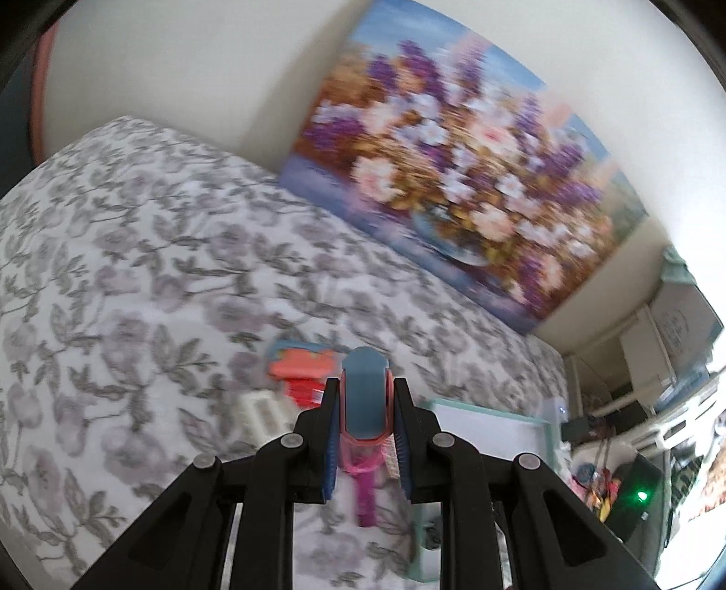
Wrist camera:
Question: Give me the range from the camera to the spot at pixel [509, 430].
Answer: 38.2 cm

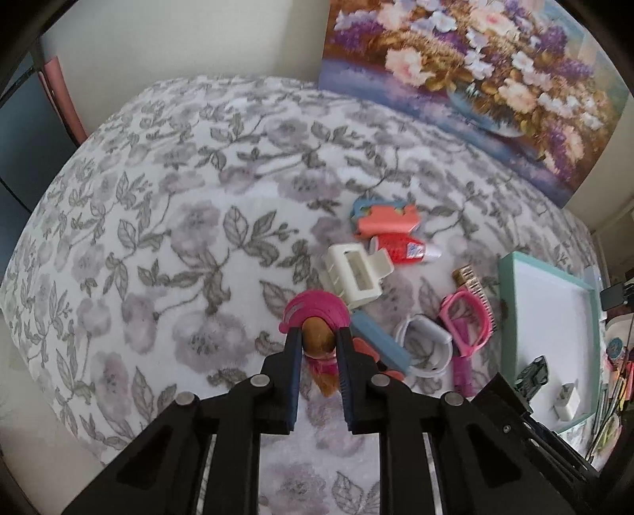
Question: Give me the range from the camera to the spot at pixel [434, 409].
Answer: 6.2 cm

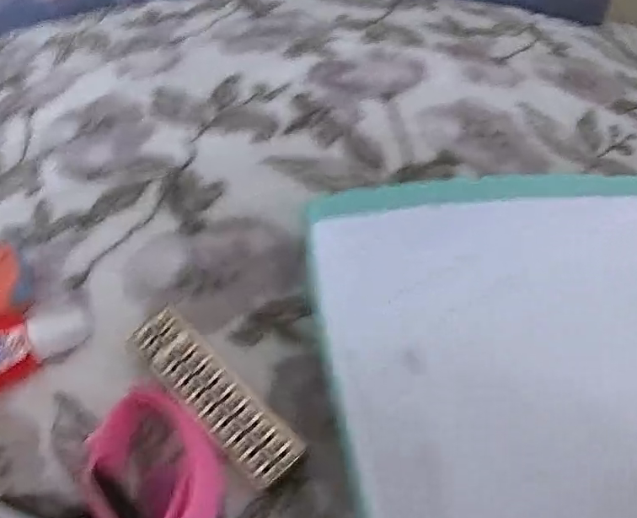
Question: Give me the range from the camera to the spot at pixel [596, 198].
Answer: 23.4 cm

